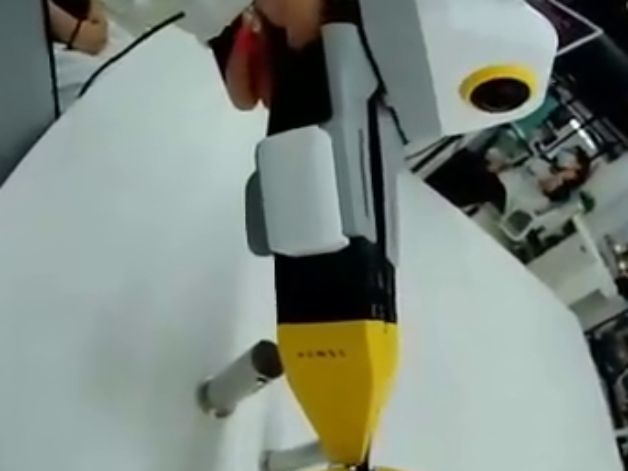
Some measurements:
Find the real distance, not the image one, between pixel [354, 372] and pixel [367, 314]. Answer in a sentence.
Pixel [367, 314] lies at a distance from pixel [354, 372] of about 0.6 in.
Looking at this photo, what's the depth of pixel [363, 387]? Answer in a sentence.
Pixel [363, 387] appears at a camera distance of 3.6 in.
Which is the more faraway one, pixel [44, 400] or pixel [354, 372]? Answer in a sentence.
Out of pixel [44, 400] and pixel [354, 372], the one further from the camera is pixel [44, 400].
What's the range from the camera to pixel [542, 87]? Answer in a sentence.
Pixel [542, 87] is at a depth of 4.5 in.
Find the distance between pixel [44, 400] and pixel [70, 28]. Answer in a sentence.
From pixel [44, 400] to pixel [70, 28] it is 29.9 in.
